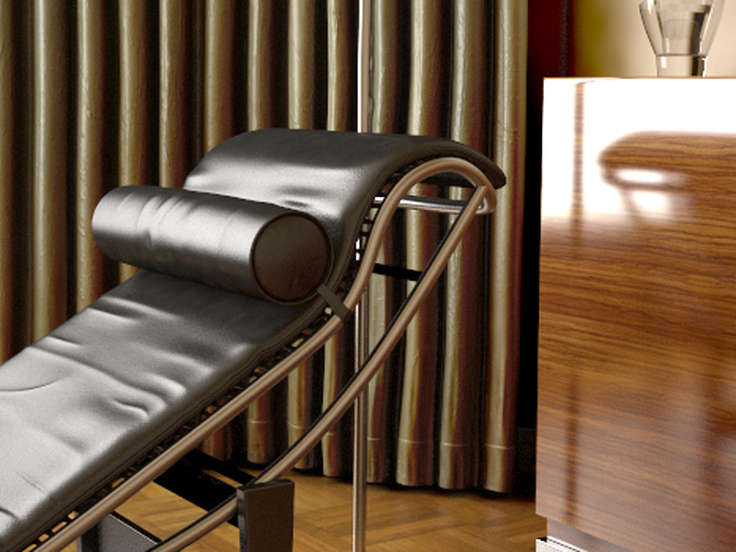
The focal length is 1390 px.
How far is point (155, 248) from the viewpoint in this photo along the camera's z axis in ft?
6.95

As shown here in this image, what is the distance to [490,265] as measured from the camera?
299 centimetres

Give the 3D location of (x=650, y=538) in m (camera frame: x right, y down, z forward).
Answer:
(0.48, 0.44, 2.35)

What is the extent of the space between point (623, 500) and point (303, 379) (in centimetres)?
98

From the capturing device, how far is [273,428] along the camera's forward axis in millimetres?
3260

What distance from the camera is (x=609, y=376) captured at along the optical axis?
241 cm

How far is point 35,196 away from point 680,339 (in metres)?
1.58

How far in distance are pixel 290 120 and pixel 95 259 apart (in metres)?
0.53

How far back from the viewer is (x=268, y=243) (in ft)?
6.17

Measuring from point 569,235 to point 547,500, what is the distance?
50 cm

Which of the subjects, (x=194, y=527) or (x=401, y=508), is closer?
(x=194, y=527)

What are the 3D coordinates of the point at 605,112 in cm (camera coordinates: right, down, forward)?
(41, -28, 238)

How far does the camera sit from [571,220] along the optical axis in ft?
8.11

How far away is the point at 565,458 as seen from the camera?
2.53 metres

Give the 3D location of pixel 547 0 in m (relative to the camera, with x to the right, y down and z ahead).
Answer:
(0.41, -0.63, 3.12)

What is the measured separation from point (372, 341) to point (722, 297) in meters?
1.05

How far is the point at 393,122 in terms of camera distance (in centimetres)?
301

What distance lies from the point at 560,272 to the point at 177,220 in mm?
770

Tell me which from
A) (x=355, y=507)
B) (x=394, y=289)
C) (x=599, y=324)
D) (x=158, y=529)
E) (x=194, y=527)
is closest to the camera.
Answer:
(x=194, y=527)

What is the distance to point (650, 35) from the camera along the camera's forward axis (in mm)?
2422

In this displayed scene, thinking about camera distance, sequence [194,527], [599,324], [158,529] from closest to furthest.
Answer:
[194,527] < [599,324] < [158,529]

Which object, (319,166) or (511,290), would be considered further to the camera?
(511,290)

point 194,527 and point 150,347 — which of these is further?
point 150,347
